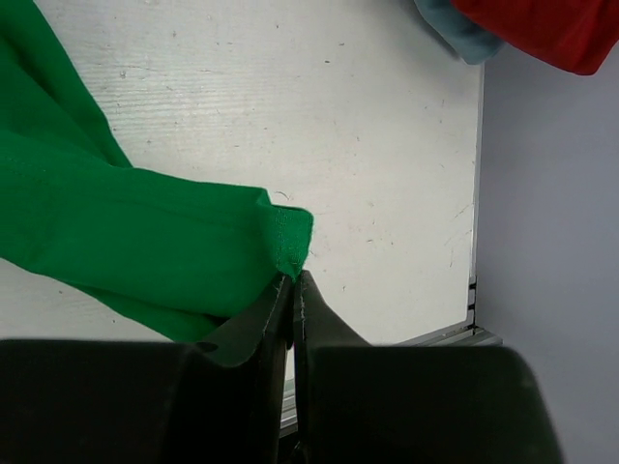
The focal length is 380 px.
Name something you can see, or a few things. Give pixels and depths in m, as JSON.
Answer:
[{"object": "red t-shirt", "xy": [542, 24], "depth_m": 0.264}, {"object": "green cloth", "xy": [126, 242], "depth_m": 0.191}]

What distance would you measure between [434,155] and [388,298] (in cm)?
16.3

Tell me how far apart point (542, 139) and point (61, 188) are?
1.451 feet

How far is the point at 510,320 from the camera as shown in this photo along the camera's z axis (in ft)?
1.586

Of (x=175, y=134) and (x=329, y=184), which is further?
(x=329, y=184)

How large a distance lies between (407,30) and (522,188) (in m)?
0.222

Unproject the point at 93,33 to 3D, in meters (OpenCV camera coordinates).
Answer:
(-0.145, -0.137, 0.251)

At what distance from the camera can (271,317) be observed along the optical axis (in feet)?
0.317

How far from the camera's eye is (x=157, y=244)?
190mm

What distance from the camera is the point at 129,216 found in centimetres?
19.1

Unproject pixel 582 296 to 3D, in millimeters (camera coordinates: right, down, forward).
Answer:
(291, 62, 399)

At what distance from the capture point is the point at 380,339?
425 mm

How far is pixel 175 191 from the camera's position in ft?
0.625

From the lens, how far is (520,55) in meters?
0.401

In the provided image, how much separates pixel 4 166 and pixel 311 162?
22.2cm

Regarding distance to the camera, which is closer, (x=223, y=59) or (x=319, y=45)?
(x=223, y=59)

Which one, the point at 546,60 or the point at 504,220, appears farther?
the point at 504,220

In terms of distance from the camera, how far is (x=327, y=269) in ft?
1.227
